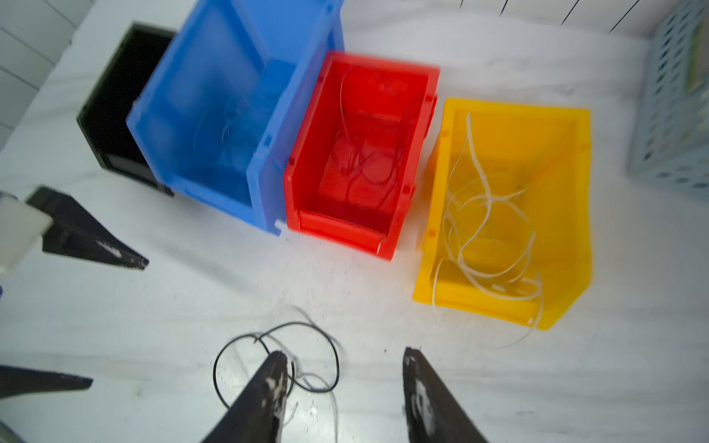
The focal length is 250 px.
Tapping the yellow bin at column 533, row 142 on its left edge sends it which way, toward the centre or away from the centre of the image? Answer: Away from the centre.
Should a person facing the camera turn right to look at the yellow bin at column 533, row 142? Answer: No.
